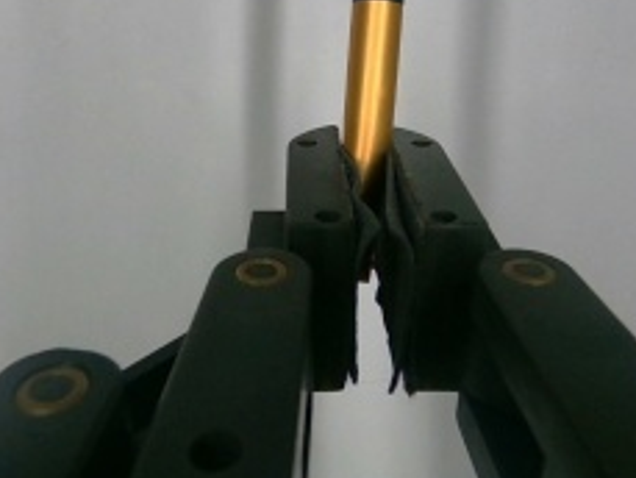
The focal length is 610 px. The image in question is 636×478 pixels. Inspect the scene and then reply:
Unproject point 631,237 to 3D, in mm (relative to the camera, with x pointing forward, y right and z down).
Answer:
(158, 83, 0)

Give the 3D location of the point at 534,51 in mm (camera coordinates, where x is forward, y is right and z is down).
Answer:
(152, 56, -48)

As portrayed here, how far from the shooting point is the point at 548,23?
151 millimetres

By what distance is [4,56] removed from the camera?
150mm

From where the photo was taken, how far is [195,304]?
0.158 meters

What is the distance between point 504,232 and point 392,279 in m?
0.075

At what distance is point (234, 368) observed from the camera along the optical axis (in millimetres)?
62

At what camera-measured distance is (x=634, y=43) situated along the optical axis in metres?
0.152

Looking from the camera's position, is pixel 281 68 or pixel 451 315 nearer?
pixel 451 315

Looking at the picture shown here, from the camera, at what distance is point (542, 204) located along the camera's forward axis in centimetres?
15.7

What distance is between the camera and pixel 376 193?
0.101m

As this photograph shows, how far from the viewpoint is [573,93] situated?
15.4 cm

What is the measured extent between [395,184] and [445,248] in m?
0.018

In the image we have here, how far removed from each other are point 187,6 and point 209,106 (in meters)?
0.026

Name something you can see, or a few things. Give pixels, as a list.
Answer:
- gold band (370, 79)

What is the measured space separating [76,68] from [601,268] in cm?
14.6

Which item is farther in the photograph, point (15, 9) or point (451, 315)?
point (15, 9)

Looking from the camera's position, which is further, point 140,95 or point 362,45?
point 140,95
